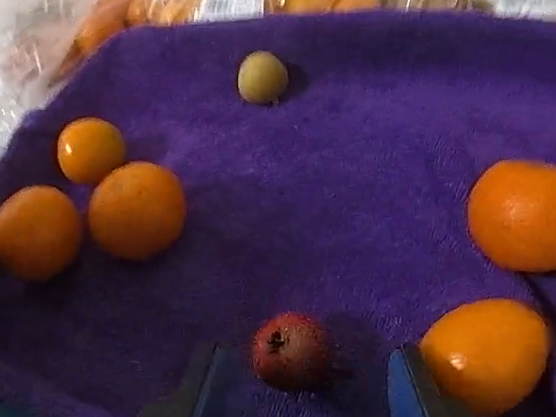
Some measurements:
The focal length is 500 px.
Which is farther from the spot the photo was taken from, the purple towel @ <326, 203> or the small dark red fruit @ <290, 349>?
The purple towel.
For the log: distance between the small dark red fruit @ <290, 349> and the purple towel @ <326, 203>? Write numbers in words.
Seventy-three millimetres.
To grasp the small dark red fruit @ <290, 349>, what opening width is needed? Write numbers in words.
Twenty-two millimetres.
